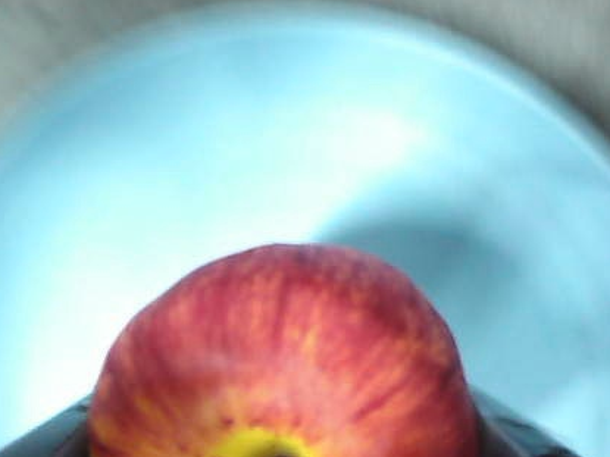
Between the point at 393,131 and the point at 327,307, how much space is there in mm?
91

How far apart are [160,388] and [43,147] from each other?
10.8 centimetres

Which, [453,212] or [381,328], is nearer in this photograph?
[381,328]

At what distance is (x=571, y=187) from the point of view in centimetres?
16.1

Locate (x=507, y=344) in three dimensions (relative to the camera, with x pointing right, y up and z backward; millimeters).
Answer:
(51, -29, -167)

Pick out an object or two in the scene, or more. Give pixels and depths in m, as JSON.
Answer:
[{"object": "blue plate", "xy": [290, 146], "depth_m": 0.184}, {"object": "apple", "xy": [278, 426], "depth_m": 0.093}]

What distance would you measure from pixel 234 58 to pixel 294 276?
0.092 metres

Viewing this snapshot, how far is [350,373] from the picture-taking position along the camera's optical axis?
92 mm

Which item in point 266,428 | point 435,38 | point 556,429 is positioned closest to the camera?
point 266,428

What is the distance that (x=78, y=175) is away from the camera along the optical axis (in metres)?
0.183

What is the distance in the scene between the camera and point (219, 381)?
0.092 m

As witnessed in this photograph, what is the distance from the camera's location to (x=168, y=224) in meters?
0.189

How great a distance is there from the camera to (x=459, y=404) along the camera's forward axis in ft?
0.327

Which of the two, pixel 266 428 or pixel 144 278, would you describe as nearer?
pixel 266 428

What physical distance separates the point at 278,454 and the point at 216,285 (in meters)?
0.027

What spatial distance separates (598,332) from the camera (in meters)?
0.162

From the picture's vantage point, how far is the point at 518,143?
16.2 cm

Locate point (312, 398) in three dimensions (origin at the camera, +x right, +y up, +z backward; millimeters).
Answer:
(1, -24, -92)
